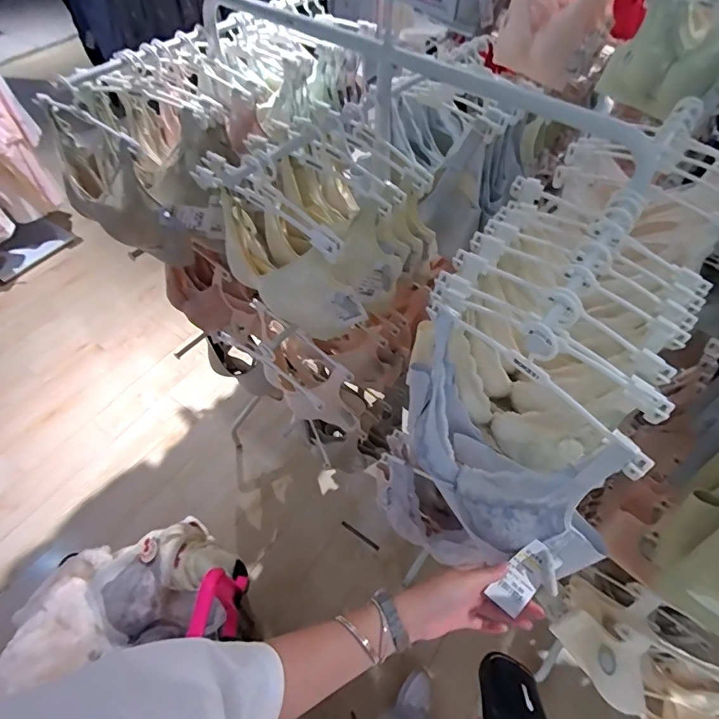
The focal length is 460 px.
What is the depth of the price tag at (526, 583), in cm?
53.4
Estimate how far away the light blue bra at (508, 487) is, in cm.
51.3
